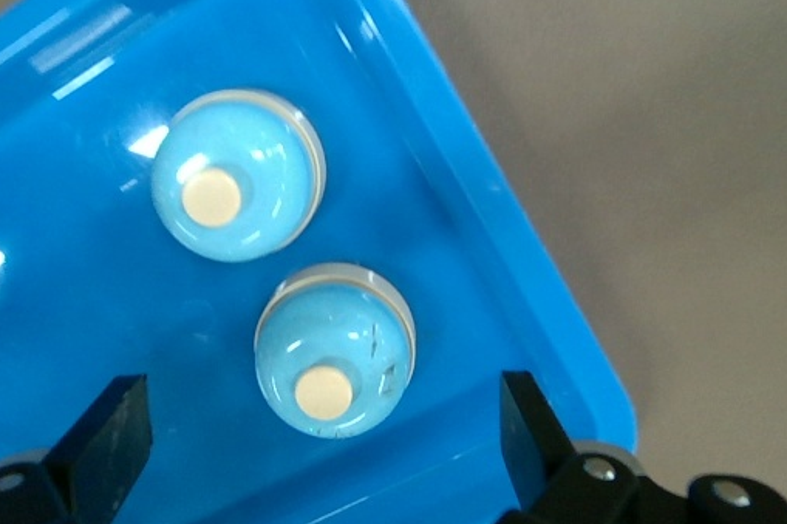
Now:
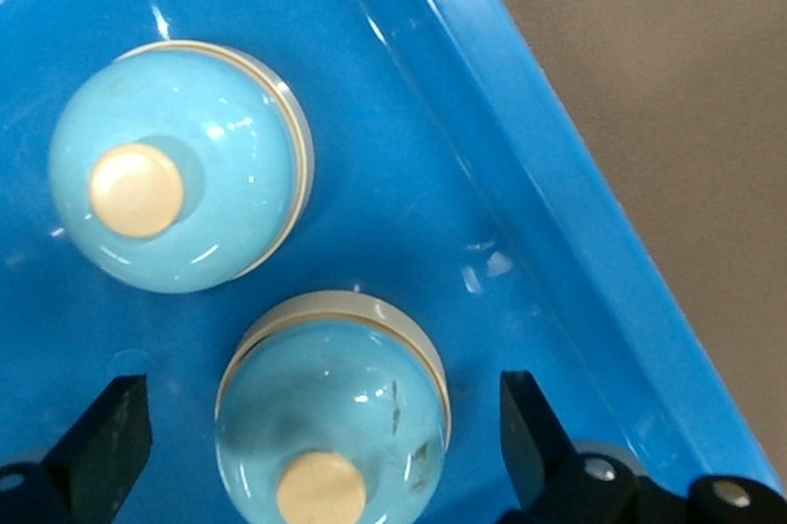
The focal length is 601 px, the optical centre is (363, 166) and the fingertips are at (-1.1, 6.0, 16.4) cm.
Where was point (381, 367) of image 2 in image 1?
[367, 315]
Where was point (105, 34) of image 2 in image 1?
[184, 82]
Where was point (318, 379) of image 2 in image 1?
[325, 321]
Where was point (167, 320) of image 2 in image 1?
[224, 280]
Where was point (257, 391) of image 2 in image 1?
[283, 328]
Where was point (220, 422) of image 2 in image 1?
[258, 349]
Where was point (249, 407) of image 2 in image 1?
[278, 338]
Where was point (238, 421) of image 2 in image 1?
[270, 347]
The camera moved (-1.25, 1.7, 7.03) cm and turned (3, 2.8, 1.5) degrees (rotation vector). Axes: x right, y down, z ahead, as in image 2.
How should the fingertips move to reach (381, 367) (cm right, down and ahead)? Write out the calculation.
Match in image 1: (367, 315)
Lens distortion: small
With the camera's turn undone = (367, 315) rotated by (-3, -2.8, -1.5) degrees = (342, 349)
Parallax in x = 342 - 381 = -39 px
Pixels from centre = 342 - 363 = -21 px
Depth = (focal length * move right - pixels from centre * move ahead) / parallax = (601 * (-1.25) - (-21) * 7.03) / (-39) = (-751.25 - (-147.63)) / (-39) = -603.62 / (-39) = 15.5 cm
Right of the camera = (x - centre x) * depth / focal length = (381 - 363) * 15.5 / 601 = 0.5 cm
Down from the camera = (y - centre y) * depth / focal length = (367 - 166) * 15.5 / 601 = 5.2 cm
From the fingertips = (right, down, depth) - fingertips = (0.5, 5.2, 15.5) - (-1.1, 6.0, 16.4) = (1.6, -0.8, -0.9) cm
Between the fingers? yes
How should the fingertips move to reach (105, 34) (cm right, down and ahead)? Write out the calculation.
Match in image 1: (184, 82)
Lens distortion: small
With the camera's turn undone = (184, 82) rotated by (-3, -2.8, -1.5) degrees = (151, 118)
Parallax in y = 118 - 34 = 84 px
Pixels from centre = 118 - 166 = -48 px
Depth = (focal length * move down - pixels from centre * move ahead) / parallax = (601 * 1.7 - (-48) * 7.03) / 84 = (1021.7 - (-337.44)) / 84 = 1359.14 / 84 = 16.2 cm
Right of the camera = (x - centre x) * depth / focal length = (105 - 363) * 16.2 / 601 = -7.0 cm
Down from the camera = (y - centre y) * depth / focal length = (34 - 166) * 16.2 / 601 = -3.6 cm
From the fingertips = (right, down, depth) - fingertips = (-7.0, -3.6, 16.2) - (-1.1, 6.0, 16.4) = (-5.9, -9.6, -0.2) cm
Between the fingers? no
